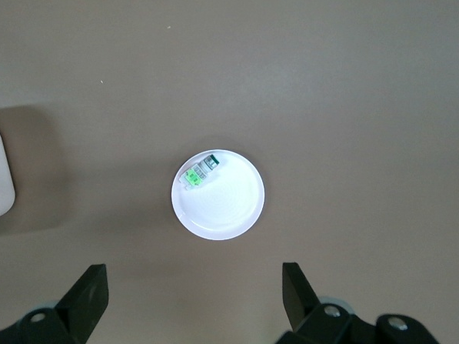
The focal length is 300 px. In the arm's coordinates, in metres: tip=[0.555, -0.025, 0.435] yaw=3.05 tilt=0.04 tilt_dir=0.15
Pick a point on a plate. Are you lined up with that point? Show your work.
Plate: at (221, 209)
Going straight down, the gripper lands at: (215, 164)
Error right in the image ≈ 0.010 m
Error up in the image ≈ -0.097 m
Image right, in the arm's axes = (cos(yaw), sin(yaw)) = (cos(3.05), sin(3.05)) = (-0.996, 0.091)
Image up, in the arm's axes = (-sin(yaw), cos(yaw)) = (-0.091, -0.996)
Move = error right * image right + error up * image up = 0.010 * (-0.996, 0.091) + (-0.097) * (-0.091, -0.996) = (-0.001, 0.098) m
Target = tip + move = (0.555, -0.025) + (-0.001, 0.098) = (0.554, 0.073) m
Distance to move = sqrt((-0.001)^2 + 0.098^2) = 0.098 m
Lined up (within 0.02 m)? 0.098 >= 0.02, so no
